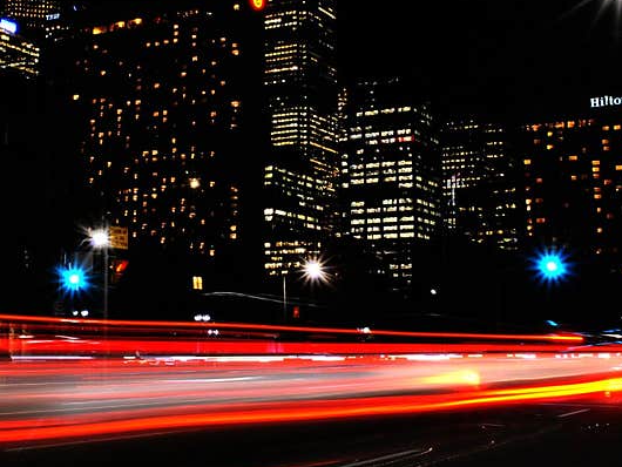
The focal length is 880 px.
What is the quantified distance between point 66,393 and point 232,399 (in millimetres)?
3361

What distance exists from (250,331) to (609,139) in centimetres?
5700

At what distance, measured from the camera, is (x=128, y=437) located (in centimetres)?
1390

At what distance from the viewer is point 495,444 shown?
1370cm

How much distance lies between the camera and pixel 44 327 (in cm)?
2797

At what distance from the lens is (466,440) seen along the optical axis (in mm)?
14112

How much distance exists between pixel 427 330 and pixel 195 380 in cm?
1546

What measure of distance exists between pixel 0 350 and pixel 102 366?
347 cm

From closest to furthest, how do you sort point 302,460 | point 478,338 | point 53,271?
point 302,460 < point 478,338 < point 53,271

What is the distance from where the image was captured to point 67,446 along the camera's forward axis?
12497 mm

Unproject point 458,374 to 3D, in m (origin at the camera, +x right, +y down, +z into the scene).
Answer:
(4.28, 4.11, 26.10)

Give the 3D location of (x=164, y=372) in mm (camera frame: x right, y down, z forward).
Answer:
(-3576, 3390, 21515)

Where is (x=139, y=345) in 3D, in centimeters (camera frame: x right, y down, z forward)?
(-477, 310, 2436)

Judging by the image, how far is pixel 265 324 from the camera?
104 feet

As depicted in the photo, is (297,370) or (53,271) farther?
(53,271)

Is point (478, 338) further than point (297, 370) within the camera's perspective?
Yes

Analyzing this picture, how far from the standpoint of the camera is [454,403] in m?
20.3

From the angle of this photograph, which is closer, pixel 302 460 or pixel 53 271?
pixel 302 460

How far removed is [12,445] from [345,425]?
6.05m

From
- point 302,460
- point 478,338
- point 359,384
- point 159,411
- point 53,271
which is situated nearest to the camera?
point 302,460

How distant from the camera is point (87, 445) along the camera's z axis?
42.0 feet

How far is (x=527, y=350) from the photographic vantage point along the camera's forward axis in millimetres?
34101

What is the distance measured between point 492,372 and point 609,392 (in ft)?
12.4
